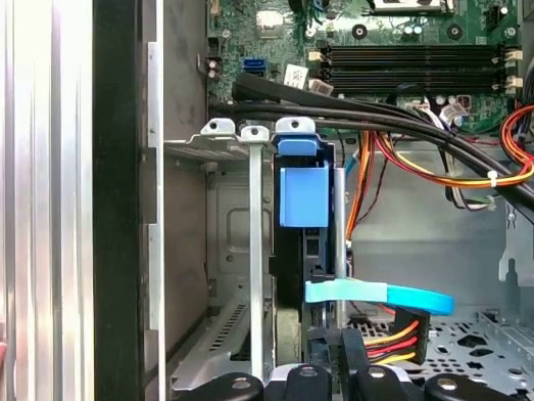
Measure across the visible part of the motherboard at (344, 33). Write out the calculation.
Physical span: about 24.4 cm
Edge pixels: (207, 33), (518, 33)
Apparent span = 518 - 207 = 311 px
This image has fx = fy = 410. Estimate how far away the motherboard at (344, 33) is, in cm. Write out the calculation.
Distance from the camera = focal length * physical span / apparent span = 410 * 24.4 / 311 = 32.2 cm
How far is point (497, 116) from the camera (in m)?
0.315
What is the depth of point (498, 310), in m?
0.330
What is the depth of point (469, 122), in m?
0.315
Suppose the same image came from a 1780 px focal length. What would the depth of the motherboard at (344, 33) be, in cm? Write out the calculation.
Distance from the camera = focal length * physical span / apparent span = 1780 * 24.4 / 311 = 139.7 cm
